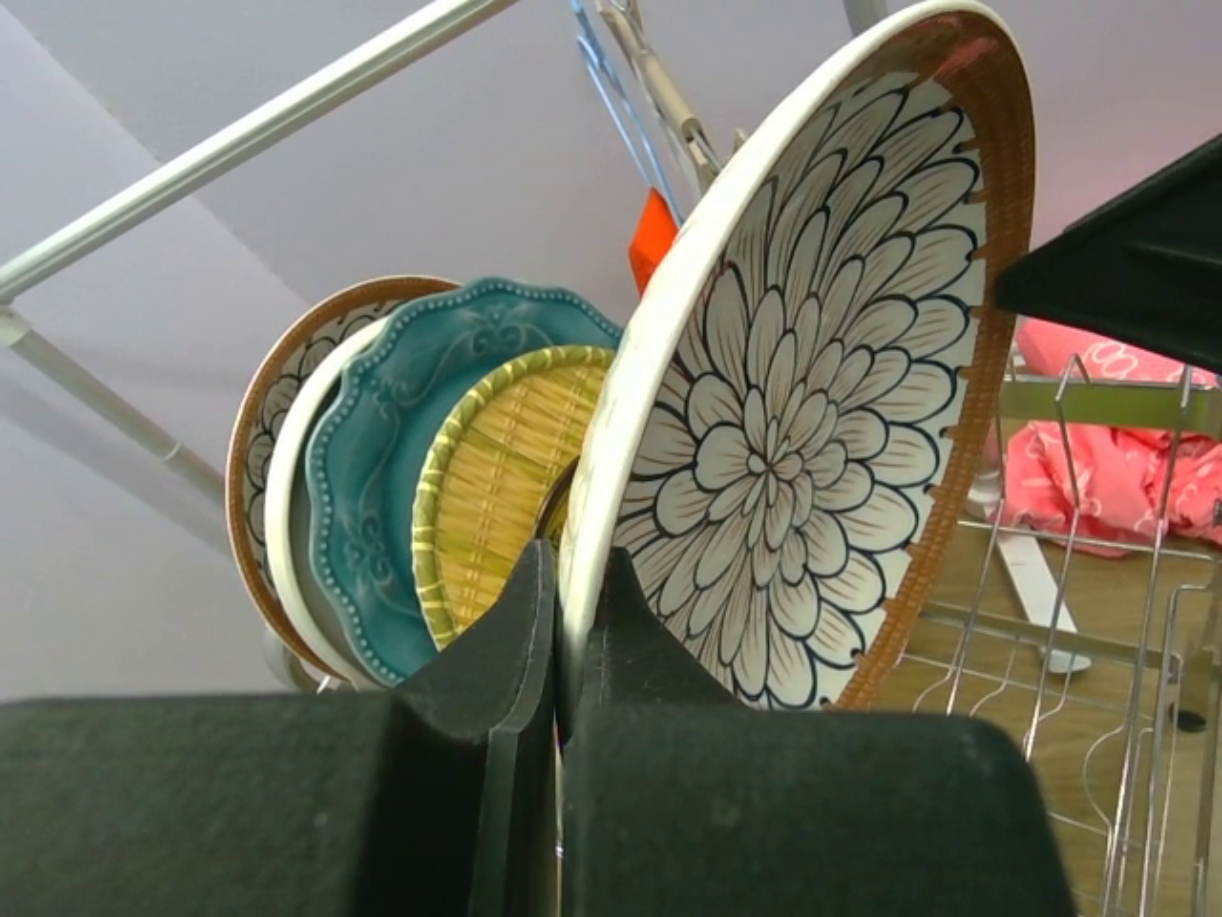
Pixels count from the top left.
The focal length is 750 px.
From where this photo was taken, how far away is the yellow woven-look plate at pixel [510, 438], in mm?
The yellow woven-look plate at pixel [510, 438] lies at roughly 326mm from the camera.
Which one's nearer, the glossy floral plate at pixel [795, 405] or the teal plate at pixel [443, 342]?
In this photo, of the glossy floral plate at pixel [795, 405] and the teal plate at pixel [443, 342], the one closer to the camera is the glossy floral plate.
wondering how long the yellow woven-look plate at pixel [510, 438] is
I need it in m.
In the real world, the longest dimension of the yellow woven-look plate at pixel [510, 438] is about 0.126m.
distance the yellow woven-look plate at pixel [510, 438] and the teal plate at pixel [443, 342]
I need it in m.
Going straight from the yellow woven-look plate at pixel [510, 438] to the teal plate at pixel [443, 342] covers 0.051m.
